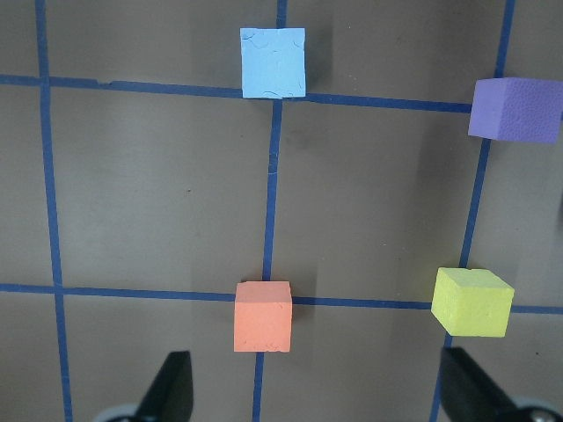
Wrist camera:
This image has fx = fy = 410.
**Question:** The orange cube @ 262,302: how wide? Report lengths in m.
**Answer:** 0.059

